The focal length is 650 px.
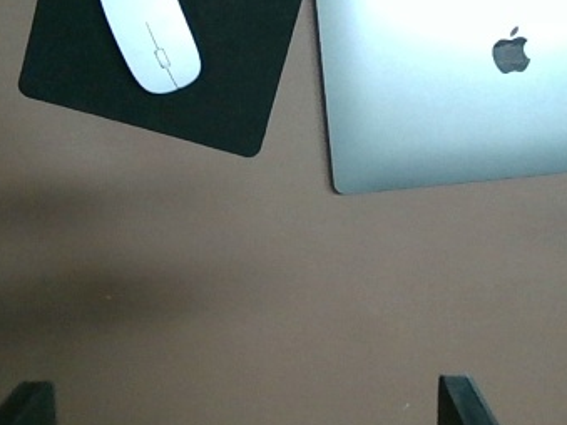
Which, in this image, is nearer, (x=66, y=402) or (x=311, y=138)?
(x=311, y=138)

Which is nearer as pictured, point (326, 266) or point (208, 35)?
point (208, 35)

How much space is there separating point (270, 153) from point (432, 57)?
154 millimetres

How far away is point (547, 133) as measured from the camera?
528 millimetres

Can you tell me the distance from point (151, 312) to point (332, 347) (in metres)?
0.161

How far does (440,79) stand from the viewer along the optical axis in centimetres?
51.8

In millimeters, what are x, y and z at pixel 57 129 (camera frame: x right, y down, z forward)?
(-189, -70, 539)

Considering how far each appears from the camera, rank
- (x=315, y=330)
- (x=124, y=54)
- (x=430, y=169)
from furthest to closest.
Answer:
(x=315, y=330) → (x=430, y=169) → (x=124, y=54)

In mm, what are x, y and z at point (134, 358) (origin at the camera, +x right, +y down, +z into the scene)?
(-131, 128, 588)

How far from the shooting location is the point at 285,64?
1.718 ft

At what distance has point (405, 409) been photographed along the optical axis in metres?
0.596

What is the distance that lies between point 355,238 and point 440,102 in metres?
0.135

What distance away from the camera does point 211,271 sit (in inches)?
22.33

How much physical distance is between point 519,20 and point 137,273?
382 millimetres

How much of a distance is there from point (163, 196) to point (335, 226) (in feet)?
0.486

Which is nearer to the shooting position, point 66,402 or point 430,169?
point 430,169

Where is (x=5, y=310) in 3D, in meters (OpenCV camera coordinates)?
(-0.243, 0.085, 0.578)

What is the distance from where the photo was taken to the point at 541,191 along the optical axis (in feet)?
1.793

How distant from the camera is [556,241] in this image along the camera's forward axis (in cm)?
55.7

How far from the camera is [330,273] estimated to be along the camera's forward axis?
0.566 m

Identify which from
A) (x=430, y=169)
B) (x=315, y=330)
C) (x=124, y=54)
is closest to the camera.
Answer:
(x=124, y=54)

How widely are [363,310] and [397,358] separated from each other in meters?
0.054

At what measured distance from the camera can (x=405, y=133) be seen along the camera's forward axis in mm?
529
